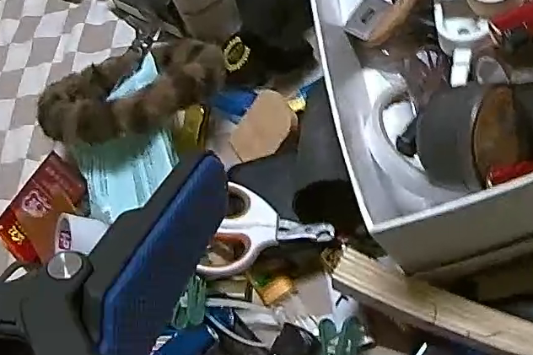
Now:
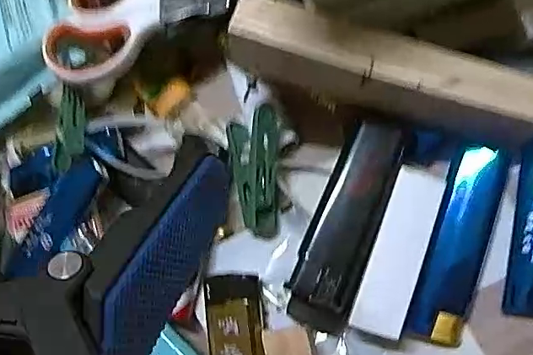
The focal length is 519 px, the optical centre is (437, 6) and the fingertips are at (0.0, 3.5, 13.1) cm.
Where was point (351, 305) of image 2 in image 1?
out of view
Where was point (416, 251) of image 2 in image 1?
out of view
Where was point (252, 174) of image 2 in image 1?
out of view
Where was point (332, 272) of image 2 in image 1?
out of view
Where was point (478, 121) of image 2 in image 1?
out of view
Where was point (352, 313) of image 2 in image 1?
out of view
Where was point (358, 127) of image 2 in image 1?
[420, 346]
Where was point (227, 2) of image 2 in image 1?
[330, 235]
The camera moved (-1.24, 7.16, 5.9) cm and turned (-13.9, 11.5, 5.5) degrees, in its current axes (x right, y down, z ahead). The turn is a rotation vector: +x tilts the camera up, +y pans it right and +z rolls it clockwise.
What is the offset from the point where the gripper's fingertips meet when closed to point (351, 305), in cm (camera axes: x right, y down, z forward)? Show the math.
Match in image 1: out of view, so can't triangulate
Depth by eye ≈ 16.2 cm
Right of the camera ≈ -3.1 cm
Down from the camera ≈ 10.7 cm
Offset = (right, down, depth) − fingertips = (-3.1, 10.7, 16.2) − (0.0, 3.5, 13.1) = (-3.1, 7.2, 3.1) cm
Between the fingers? no
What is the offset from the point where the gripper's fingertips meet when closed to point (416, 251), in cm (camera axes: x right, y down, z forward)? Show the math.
Match in image 1: out of view, so can't triangulate
Depth by eye ≈ 17.6 cm
Right of the camera ≈ -0.8 cm
Down from the camera ≈ 9.0 cm
Offset = (right, down, depth) − fingertips = (-0.8, 9.0, 17.6) − (0.0, 3.5, 13.1) = (-0.8, 5.5, 4.5) cm
Between the fingers? no
